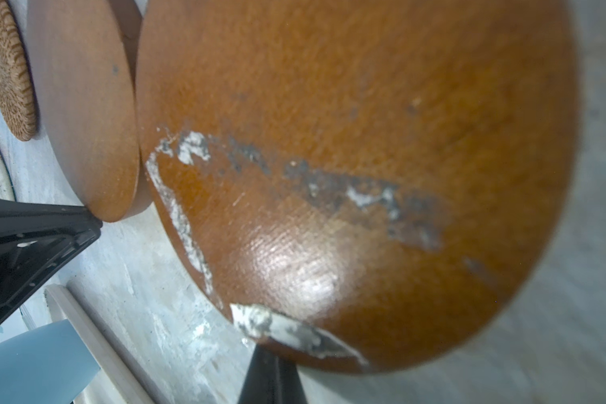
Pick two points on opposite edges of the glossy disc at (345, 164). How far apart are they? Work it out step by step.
Real size ~ 10.5 cm
Edges: (145, 164), (573, 164)
Size in pixels = 573 - 145 = 428 px
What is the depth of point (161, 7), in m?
0.074
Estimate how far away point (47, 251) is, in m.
0.154
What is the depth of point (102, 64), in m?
0.101
